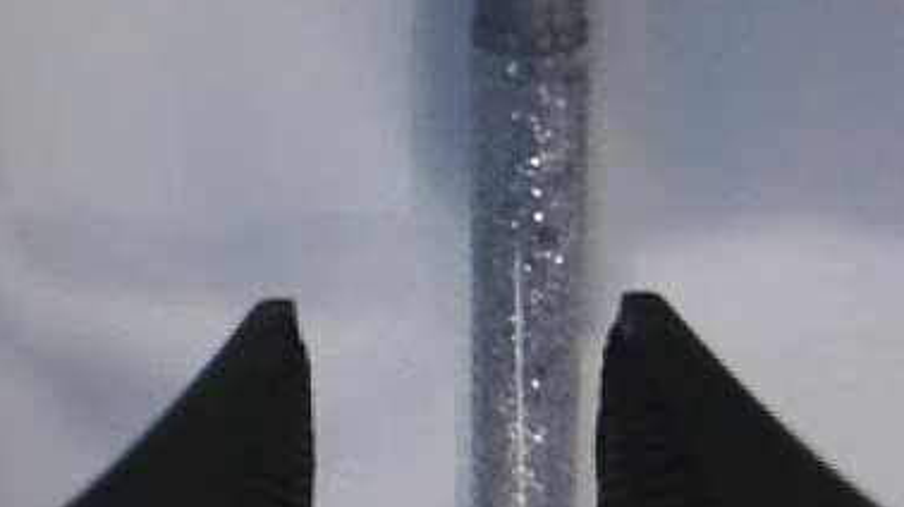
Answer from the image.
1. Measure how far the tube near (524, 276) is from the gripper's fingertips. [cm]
Around 2.2 centimeters
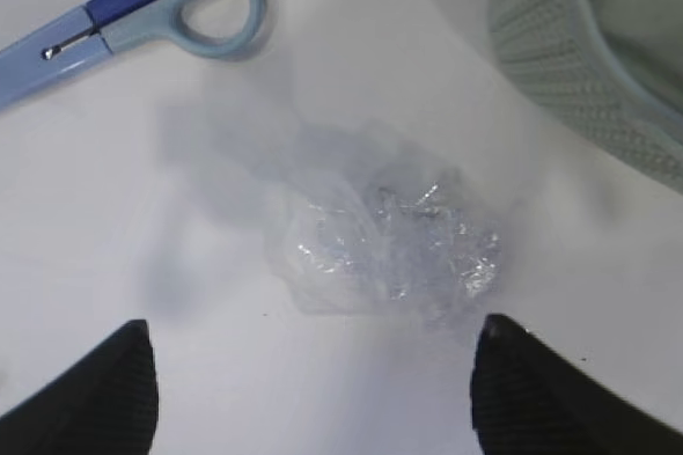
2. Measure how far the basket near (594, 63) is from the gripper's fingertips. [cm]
Around 8.1 centimeters
